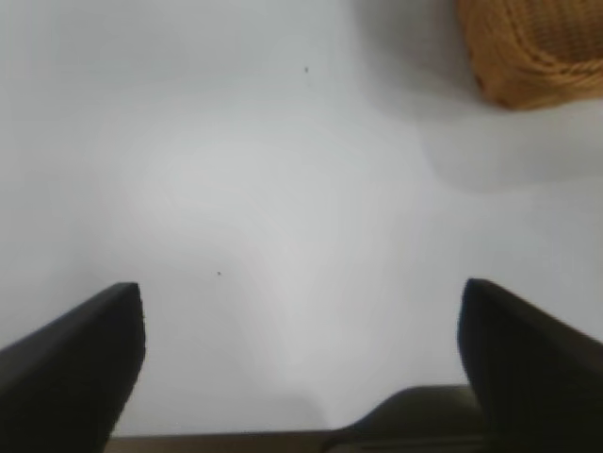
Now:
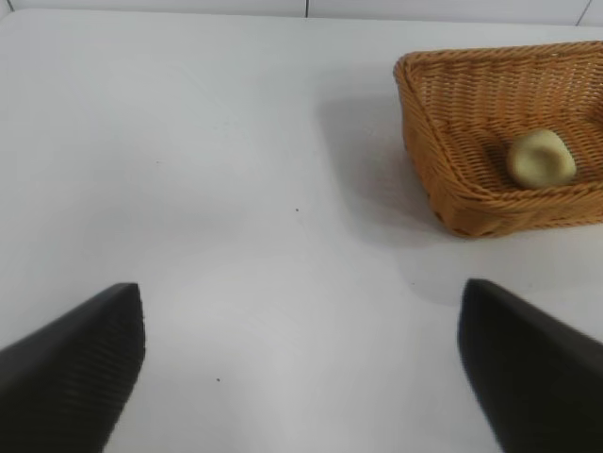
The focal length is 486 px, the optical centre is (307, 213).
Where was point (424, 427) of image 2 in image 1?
[437, 325]
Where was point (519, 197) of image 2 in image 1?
[593, 70]
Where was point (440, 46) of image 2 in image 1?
out of view
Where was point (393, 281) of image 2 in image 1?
[416, 162]
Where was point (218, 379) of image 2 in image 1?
[218, 273]
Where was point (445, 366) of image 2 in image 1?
[466, 261]
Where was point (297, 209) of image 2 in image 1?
[307, 67]
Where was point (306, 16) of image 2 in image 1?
out of view
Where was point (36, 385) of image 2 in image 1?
on the gripper
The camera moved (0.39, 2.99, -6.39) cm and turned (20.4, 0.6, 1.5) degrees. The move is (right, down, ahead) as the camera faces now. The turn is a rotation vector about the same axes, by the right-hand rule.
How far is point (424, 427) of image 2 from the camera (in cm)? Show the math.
Match in image 1: (437, 325)
Lens distortion: small
Without the rotation = (437, 325) rotated by (-20.4, -0.6, -1.5) degrees = (458, 528)
Parallax in y = 528 - 427 = 101 px
Pixels from centre = 528 - 213 = 315 px
Depth = (focal length * move down - pixels from centre * move ahead) / parallax = (486 * 2.99 - 315 * (-6.39)) / 101 = (1453.14 - (-2012.85)) / 101 = 3465.99 / 101 = 34.3 cm
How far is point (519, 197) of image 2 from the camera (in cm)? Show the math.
Match in image 1: (593, 70)
Lens distortion: small
Without the rotation = (593, 70) rotated by (-20.4, -0.6, -1.5) degrees = (573, 240)
Parallax in x = 573 - 519 = 54 px
Pixels from centre = 573 - 307 = 266 px
Depth = (focal length * move right - pixels from centre * move ahead) / parallax = (486 * 0.39 - 266 * (-6.39)) / 54 = (189.54 - (-1699.74)) / 54 = 1889.28 / 54 = 35.0 cm
